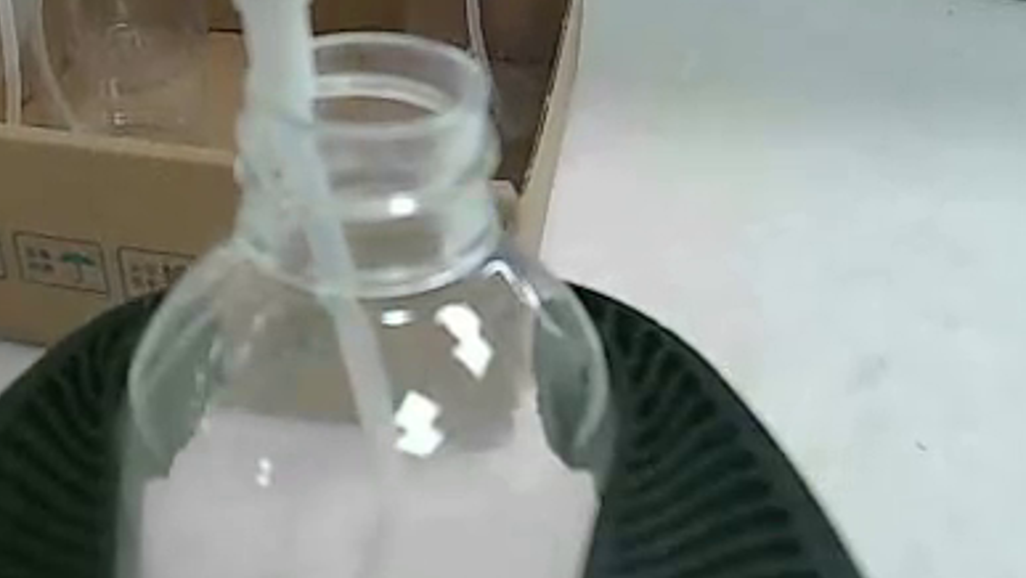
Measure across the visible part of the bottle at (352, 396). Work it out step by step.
Physical span ≈ 4.5 cm
Endpoints: (128, 384), (607, 410)
Span in pixels = √((607 − 128)² + (410 − 384)²) = 480 px
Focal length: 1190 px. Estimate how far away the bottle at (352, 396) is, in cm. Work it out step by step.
Distance = focal length × physical span / span in pixels = 1190 × 4.5 / 480 = 11.2 cm
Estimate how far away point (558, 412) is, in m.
0.109
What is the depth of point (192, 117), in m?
0.381
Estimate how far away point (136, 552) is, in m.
0.101
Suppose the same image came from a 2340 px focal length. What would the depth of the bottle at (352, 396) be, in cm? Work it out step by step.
Distance = focal length × physical span / span in pixels = 2340 × 4.5 / 480 = 21.9 cm
